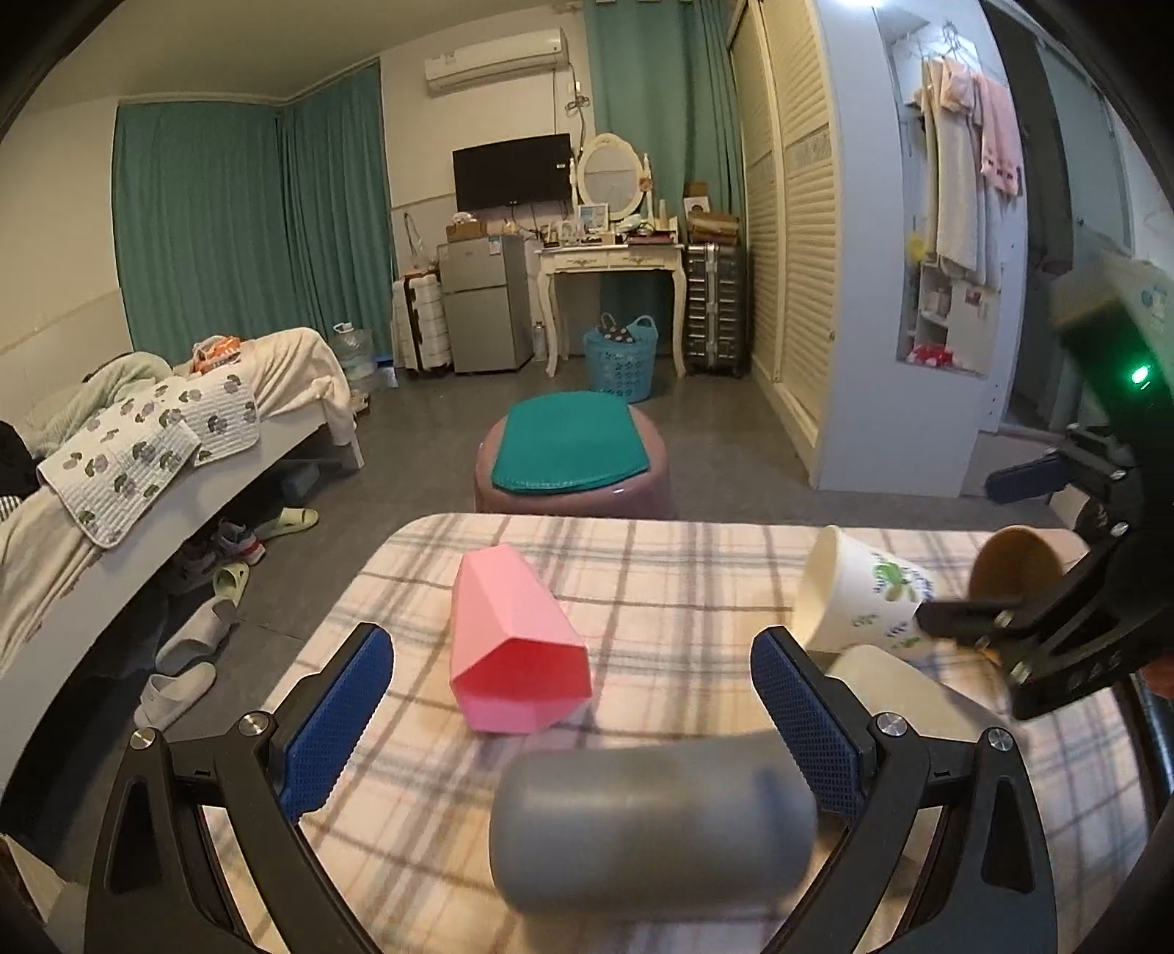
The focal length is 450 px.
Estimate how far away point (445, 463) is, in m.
1.62
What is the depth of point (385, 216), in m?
2.45
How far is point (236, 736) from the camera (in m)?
0.06
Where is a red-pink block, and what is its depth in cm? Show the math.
Pixel: (519, 671)
Endpoints: (451, 652), (571, 626)
Span in the image = √((571 − 451)² + (652 − 626)²) = 123 px
Real span ≈ 5.5 cm
Depth = focal length × real span ÷ span in the image = 450 × 5.5 ÷ 123 = 20.1 cm
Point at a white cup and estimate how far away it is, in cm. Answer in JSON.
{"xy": [862, 594], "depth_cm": 18.5}
